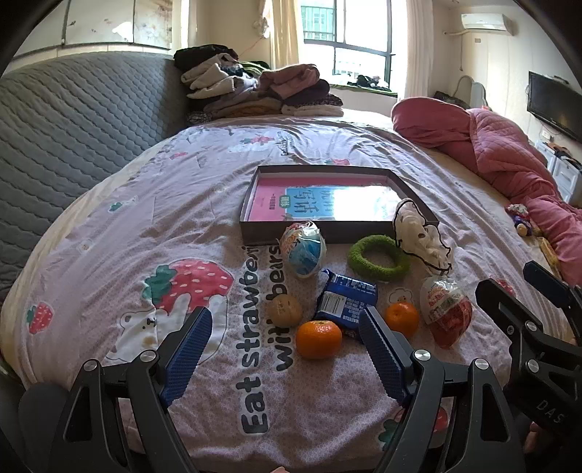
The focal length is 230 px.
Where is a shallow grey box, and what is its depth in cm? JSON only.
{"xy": [262, 238], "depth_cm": 30.6}
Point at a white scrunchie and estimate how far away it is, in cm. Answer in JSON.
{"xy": [422, 233], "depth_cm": 22.0}
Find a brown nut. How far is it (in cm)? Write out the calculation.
Location: (285, 309)
Endpoints: (271, 320), (299, 302)
Size in the image = √((299 - 271)² + (320 - 302)²) = 33 px
Real size ≈ 3.2 cm
Distance = focal length · real size / size in the image = 230 · 3.2 / 33 = 22.3 cm
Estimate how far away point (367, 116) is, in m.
1.230
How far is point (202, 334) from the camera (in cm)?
10.0
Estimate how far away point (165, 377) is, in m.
0.060
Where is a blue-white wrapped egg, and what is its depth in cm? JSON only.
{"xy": [303, 249], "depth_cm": 22.6}
